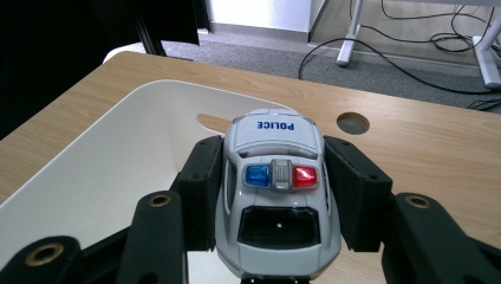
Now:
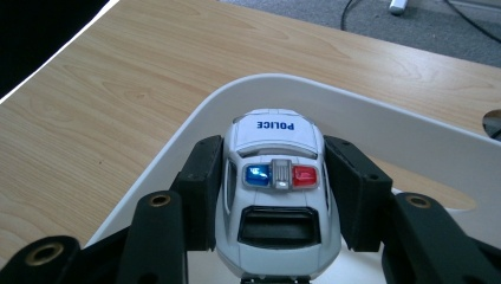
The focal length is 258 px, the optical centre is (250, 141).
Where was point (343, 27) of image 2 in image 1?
[300, 78]
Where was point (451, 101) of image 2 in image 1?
[320, 109]
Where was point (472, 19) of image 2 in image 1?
[402, 68]
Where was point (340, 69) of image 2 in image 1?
[252, 95]
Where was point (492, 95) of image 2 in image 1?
[345, 104]
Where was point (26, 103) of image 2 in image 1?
[32, 129]
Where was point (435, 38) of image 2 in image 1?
[375, 83]
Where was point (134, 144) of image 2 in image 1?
[107, 149]
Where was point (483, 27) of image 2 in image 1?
[412, 73]
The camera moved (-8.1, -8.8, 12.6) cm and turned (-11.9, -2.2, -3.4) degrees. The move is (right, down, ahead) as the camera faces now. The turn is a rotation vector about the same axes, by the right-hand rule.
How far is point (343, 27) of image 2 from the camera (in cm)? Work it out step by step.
Match in image 1: (300, 78)
Lens distortion: small
Without the rotation = (300, 78) rotated by (11.9, 2.2, 3.4) degrees = (320, 20)
Shift in x = 320 - 343 = -23 px
Pixels from centre = 320 - 250 = 70 px
Depth = (focal length * move right - pixels from centre * move ahead) / shift = (258 * (-8.1) - 70 * 12.6) / (-23) = (-2089.8 - 882) / (-23) = -2971.8 / (-23) = 129.2 cm
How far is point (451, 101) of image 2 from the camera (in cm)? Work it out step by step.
Match in image 1: (320, 109)
Lens distortion: small
Without the rotation = (320, 109) rotated by (11.9, 2.2, 3.4) degrees = (338, 56)
Shift in x = 338 - 451 = -113 px
Pixels from centre = 338 - 250 = 88 px
Depth = (focal length * move right - pixels from centre * move ahead) / shift = (258 * (-8.1) - 88 * 12.6) / (-113) = (-2089.8 - 1108.8) / (-113) = -3198.6 / (-113) = 28.3 cm
